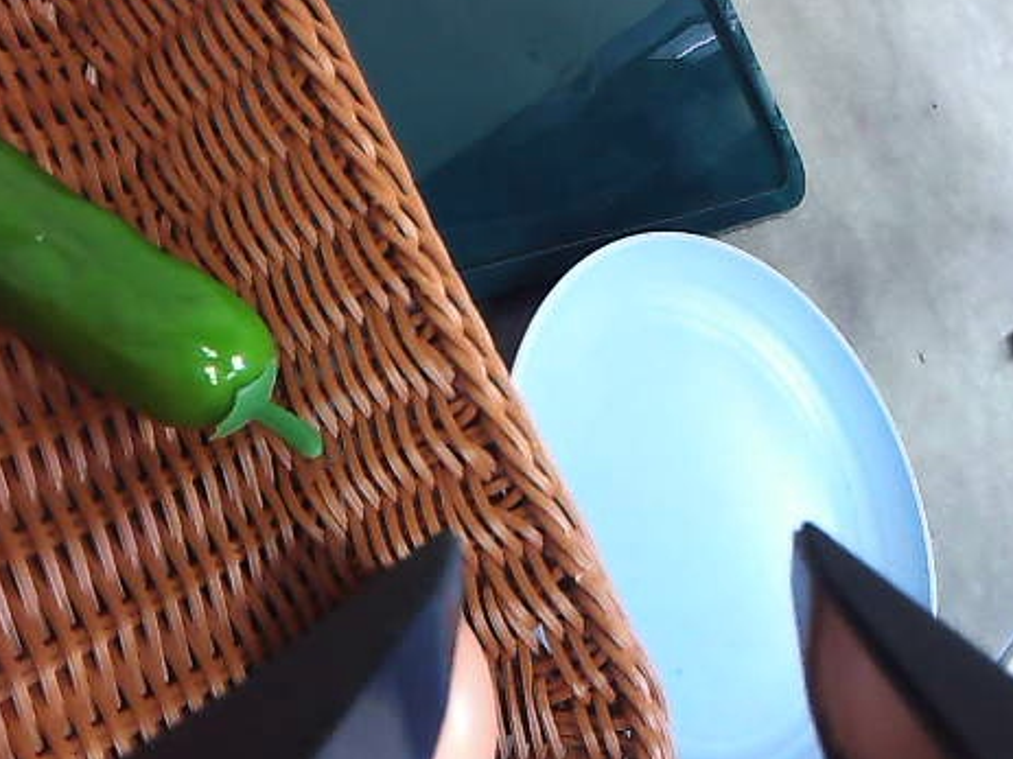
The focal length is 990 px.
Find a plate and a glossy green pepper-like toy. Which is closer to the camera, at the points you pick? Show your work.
Plate: at (712, 418), depth ≈ 37.6 cm
Glossy green pepper-like toy: at (154, 331), depth ≈ 20.7 cm
Depths: 20.7 < 37.6
Answer: glossy green pepper-like toy
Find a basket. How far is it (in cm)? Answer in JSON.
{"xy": [119, 7], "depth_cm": 25.1}
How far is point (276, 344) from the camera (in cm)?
24.4
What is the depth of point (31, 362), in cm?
21.8
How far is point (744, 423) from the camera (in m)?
0.388
